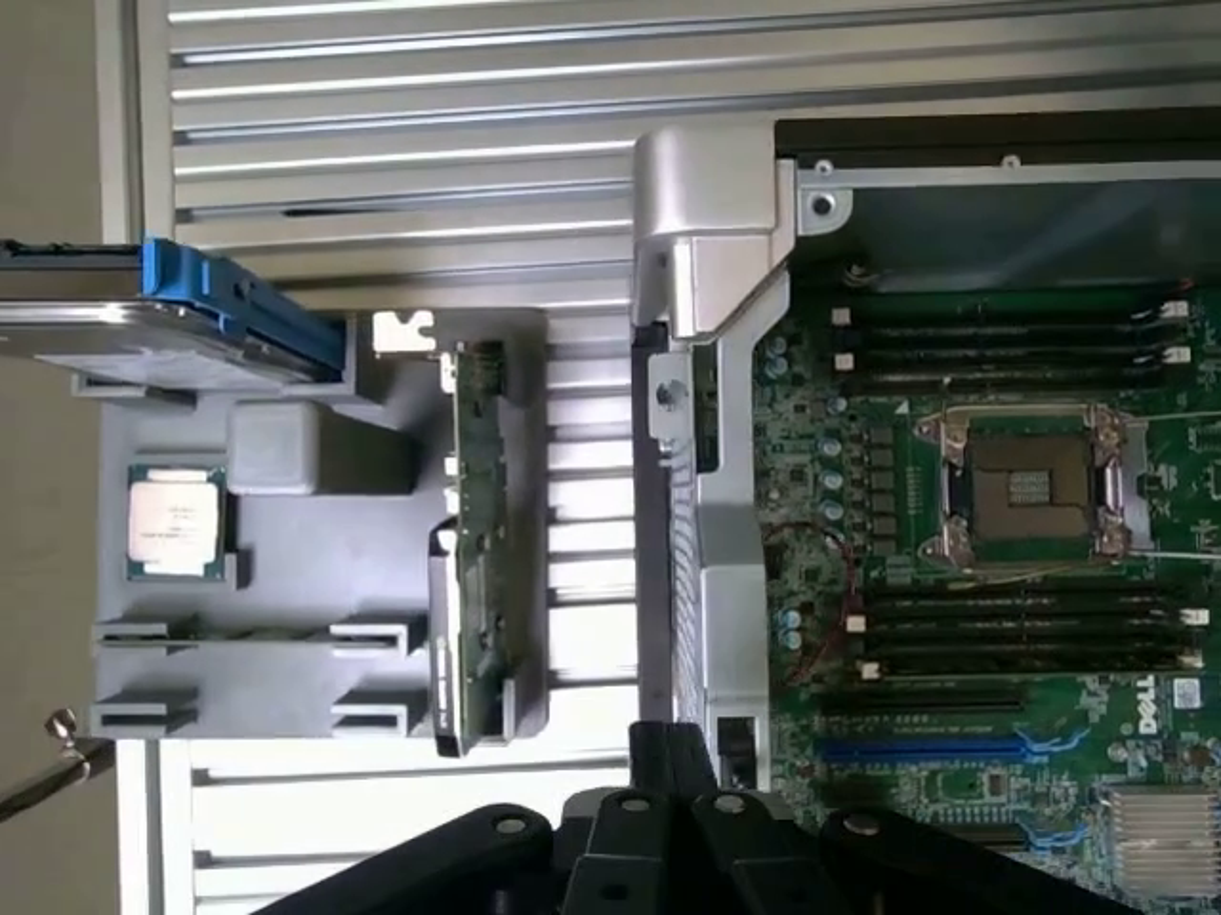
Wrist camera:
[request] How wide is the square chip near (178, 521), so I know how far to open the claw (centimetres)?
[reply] 4.5 centimetres
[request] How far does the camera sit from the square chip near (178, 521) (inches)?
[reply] 13.7 inches
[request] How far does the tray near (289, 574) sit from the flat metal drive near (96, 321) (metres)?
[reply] 0.168 metres
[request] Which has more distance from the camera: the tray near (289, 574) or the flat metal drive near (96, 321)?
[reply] the tray
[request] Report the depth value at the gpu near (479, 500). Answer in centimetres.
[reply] 29.8 centimetres
